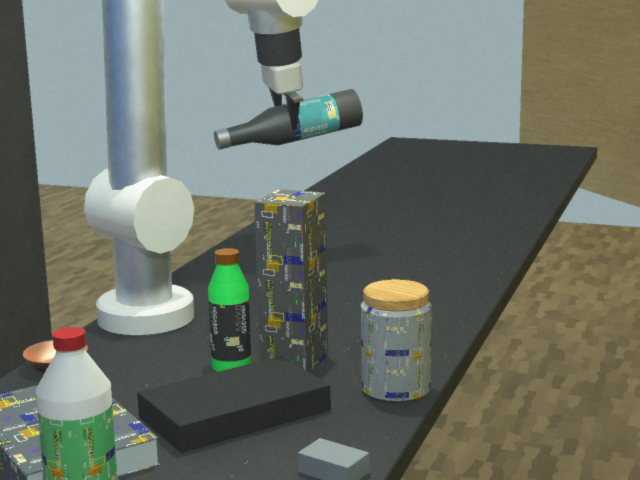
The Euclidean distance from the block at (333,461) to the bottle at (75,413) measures 0.9 feet.
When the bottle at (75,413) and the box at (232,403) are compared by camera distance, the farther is the box.
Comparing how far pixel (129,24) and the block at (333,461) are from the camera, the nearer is the block at (333,461).
